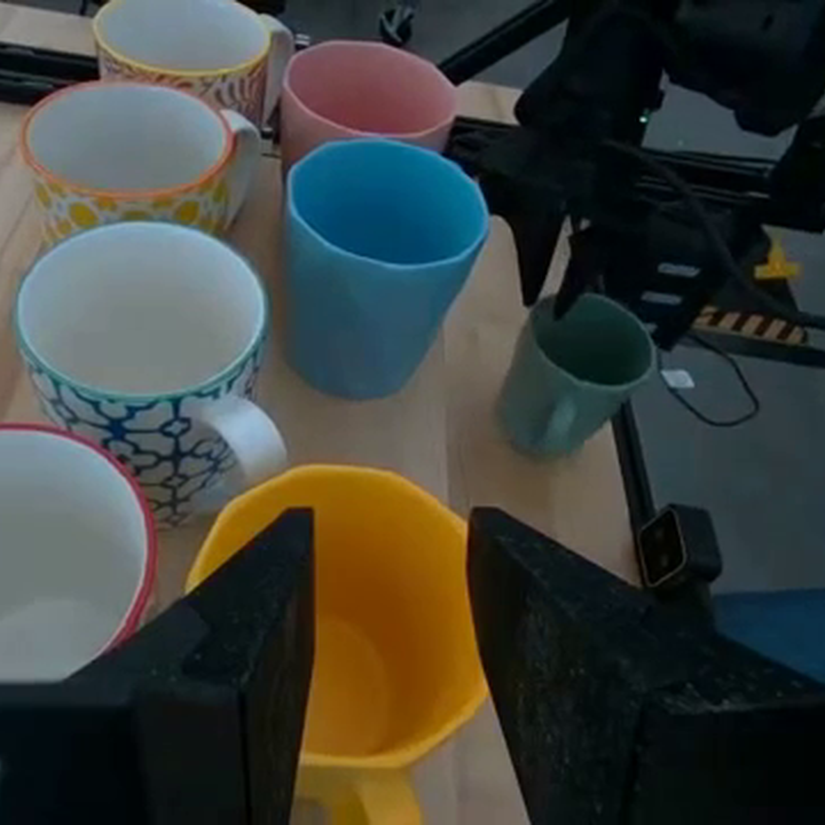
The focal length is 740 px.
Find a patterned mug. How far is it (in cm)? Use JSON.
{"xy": [140, 296], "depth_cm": 26.7}
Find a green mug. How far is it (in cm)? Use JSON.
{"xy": [585, 351], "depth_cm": 53.4}
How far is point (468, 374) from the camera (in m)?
0.600
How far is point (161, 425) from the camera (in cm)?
24.1
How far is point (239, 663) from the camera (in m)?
0.063
